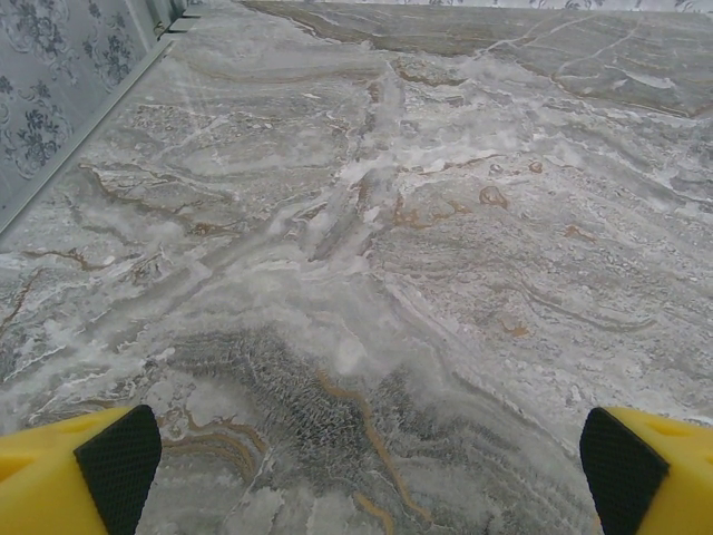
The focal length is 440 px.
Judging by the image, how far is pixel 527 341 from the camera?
0.169m

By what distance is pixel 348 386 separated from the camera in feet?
0.531

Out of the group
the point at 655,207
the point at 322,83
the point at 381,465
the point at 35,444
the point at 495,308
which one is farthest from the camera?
the point at 322,83

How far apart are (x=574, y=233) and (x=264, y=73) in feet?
0.743

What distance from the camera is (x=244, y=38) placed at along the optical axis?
1.093 feet

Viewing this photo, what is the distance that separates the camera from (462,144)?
0.242 metres

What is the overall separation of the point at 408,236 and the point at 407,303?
3.6 cm

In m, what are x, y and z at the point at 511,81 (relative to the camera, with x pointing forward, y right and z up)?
(0.279, 0.096, 0.120)

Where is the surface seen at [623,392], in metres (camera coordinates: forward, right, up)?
(0.155, 0.094, -0.045)

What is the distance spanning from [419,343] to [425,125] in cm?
14.1

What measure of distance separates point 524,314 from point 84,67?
15.33 inches

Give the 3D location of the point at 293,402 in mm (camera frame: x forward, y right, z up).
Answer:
(159, -25, -49)

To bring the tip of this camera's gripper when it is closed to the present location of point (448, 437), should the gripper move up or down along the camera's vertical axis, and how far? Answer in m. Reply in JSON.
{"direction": "down", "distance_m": 0.023}

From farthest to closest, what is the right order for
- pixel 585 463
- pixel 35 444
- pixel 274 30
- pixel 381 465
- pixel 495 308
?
pixel 274 30 > pixel 495 308 > pixel 381 465 > pixel 585 463 > pixel 35 444

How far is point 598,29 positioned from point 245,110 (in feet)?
0.858

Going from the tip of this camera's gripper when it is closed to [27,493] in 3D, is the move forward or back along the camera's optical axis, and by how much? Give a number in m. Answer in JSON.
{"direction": "back", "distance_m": 0.032}

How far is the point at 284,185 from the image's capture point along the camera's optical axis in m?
0.229

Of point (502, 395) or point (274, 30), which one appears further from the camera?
point (274, 30)

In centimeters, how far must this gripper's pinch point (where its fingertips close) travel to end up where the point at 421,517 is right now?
6.2

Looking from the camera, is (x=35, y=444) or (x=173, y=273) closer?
(x=35, y=444)

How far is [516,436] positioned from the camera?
148mm

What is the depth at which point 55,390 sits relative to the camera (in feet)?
0.544

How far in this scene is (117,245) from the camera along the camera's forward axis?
0.687 ft

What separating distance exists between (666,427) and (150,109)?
308 millimetres

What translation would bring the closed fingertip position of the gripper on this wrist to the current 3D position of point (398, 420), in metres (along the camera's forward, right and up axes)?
(0.060, 0.011, -0.019)

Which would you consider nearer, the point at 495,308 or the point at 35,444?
the point at 35,444

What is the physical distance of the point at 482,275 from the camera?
189 millimetres
